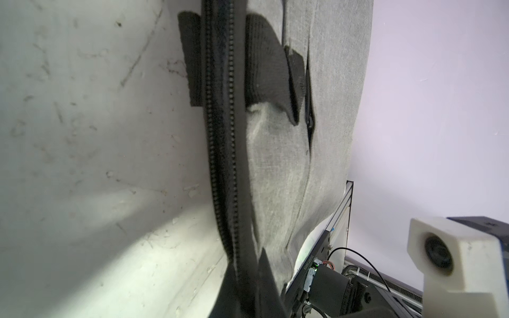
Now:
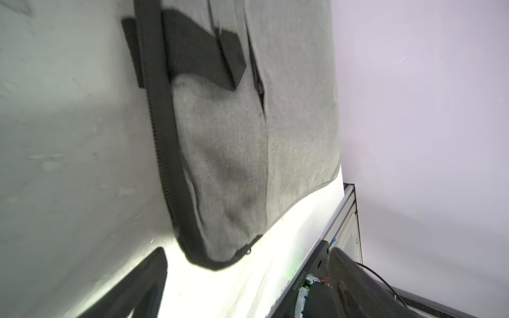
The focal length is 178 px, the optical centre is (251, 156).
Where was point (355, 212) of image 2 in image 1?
[349, 205]
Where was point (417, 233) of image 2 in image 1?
[399, 228]
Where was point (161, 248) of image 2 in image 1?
moved
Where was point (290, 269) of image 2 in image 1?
[304, 254]
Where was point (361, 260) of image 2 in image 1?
[346, 244]
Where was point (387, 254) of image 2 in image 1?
[369, 242]
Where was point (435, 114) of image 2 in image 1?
[438, 134]
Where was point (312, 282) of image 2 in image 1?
[318, 264]
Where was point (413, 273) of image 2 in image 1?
[387, 258]
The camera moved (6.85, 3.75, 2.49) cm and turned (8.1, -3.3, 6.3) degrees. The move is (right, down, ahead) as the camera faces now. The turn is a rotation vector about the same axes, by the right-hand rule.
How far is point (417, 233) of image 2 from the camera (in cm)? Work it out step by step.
Same point in image 1: (399, 228)
Lens distortion: small, but non-square pixels can throw off triangulation
Depth ≈ 41.0 cm
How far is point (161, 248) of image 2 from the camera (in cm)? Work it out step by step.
Same point in image 1: it moved, so can't triangulate
Depth ≈ 8.9 cm
